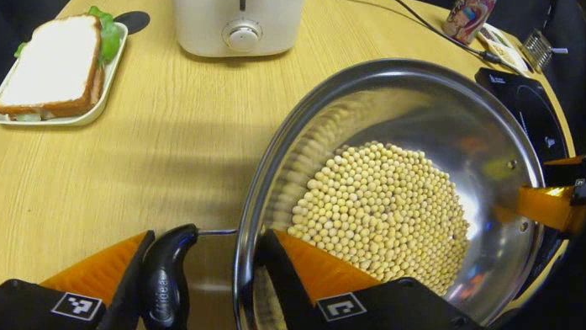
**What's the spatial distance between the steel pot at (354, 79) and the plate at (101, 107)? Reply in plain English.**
The steel pot at (354, 79) and the plate at (101, 107) sit about 200 mm from each other.

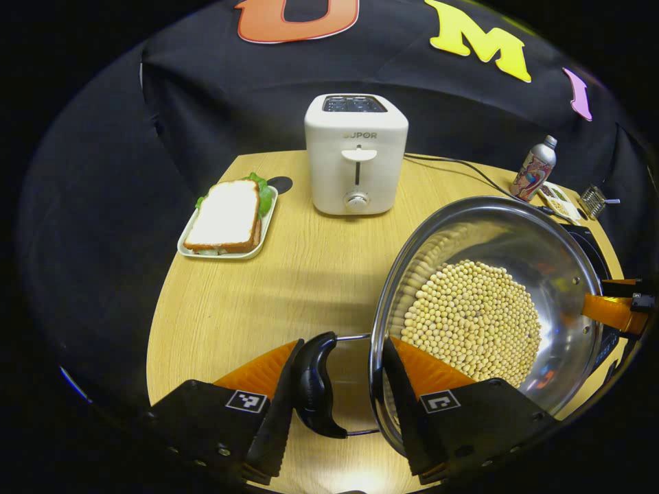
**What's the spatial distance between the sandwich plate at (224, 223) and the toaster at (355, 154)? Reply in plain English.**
The sandwich plate at (224, 223) and the toaster at (355, 154) sit about 195 mm from each other.

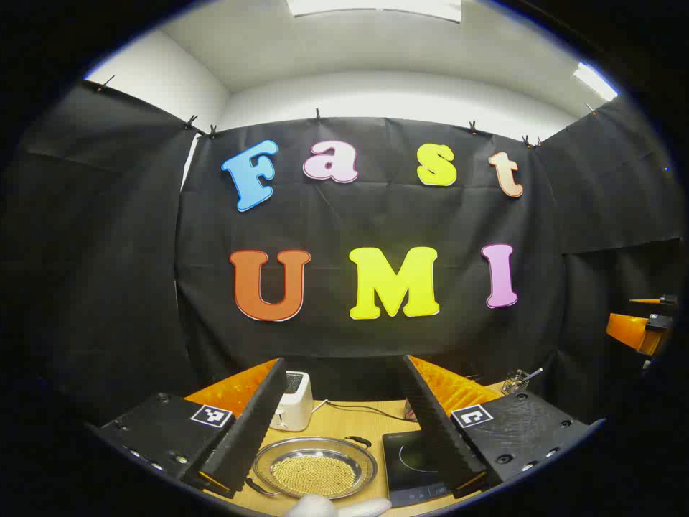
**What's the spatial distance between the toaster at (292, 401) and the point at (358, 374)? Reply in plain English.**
The toaster at (292, 401) and the point at (358, 374) sit about 362 mm from each other.

